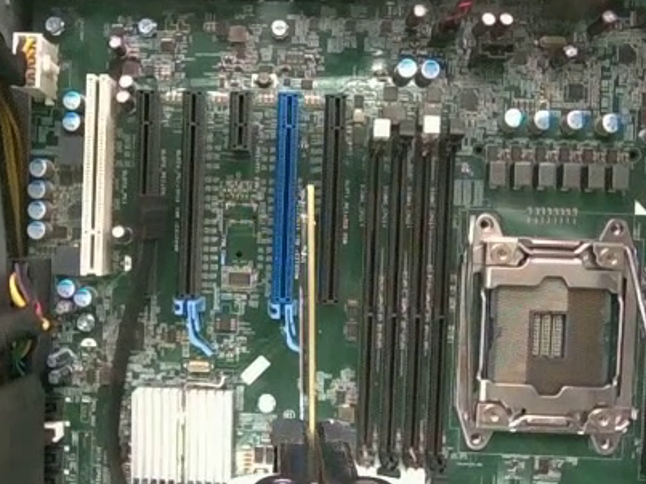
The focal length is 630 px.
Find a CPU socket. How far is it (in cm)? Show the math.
Location: (545, 303)
Edges: (543, 431), (550, 239)
Apparent span = √((550 − 543)² + (431 − 239)²) = 192 px
Real span ≈ 8.3 cm
Distance = focal length × real span / apparent span = 630 × 8.3 / 192 = 27.2 cm
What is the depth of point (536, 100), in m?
0.272
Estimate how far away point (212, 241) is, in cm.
28.0
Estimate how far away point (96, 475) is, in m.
0.285
